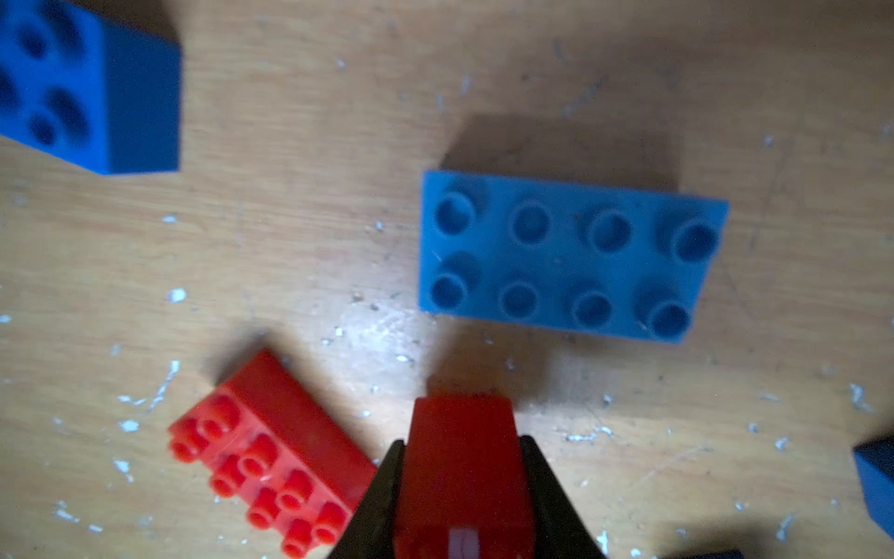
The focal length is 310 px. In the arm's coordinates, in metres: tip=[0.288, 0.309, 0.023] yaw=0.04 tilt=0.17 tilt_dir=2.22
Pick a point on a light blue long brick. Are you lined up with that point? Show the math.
Light blue long brick: pixel (571, 257)
Where the gripper would land: (458, 416)
Offset right in the picture ~ 0.026 m
Offset up in the picture ~ 0.060 m
Picture right, in the arm's axes = (cos(yaw), sin(yaw)) = (cos(0.04), sin(0.04)) = (0.999, 0.040)
Picture up, in the arm's axes = (-sin(yaw), cos(yaw)) = (-0.040, 0.999)
Move = offset right * picture right + offset up * picture up = 0.026 * (0.999, 0.040) + 0.060 * (-0.040, 0.999) = (0.024, 0.061) m
New position = tip + move = (0.288, 0.309) + (0.024, 0.061) = (0.312, 0.370) m
Length of the move = sqrt(0.024**2 + 0.061**2) = 0.066 m
Lined up (within 0.02 m)? 0.066 >= 0.02, so no
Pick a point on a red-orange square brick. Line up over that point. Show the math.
Red-orange square brick: pixel (462, 464)
Where the gripper would land: (458, 416)
Offset right in the picture ~ 0.003 m
Offset up in the picture ~ 0.011 m (measured in the arm's xy plane; from this camera angle, the point appears below the landing spot)
Picture right, in the arm's axes = (cos(yaw), sin(yaw)) = (cos(0.04), sin(0.04)) = (0.999, 0.040)
Picture up, in the arm's axes = (-sin(yaw), cos(yaw)) = (-0.040, 0.999)
Move = offset right * picture right + offset up * picture up = 0.003 * (0.999, 0.040) + 0.011 * (-0.040, 0.999) = (0.003, 0.011) m
New position = tip + move = (0.288, 0.309) + (0.003, 0.011) = (0.291, 0.320) m
Length of the move = sqrt(0.003**2 + 0.011**2) = 0.011 m
Already lined up (within 0.02 m)? 0.011 < 0.02, so yes
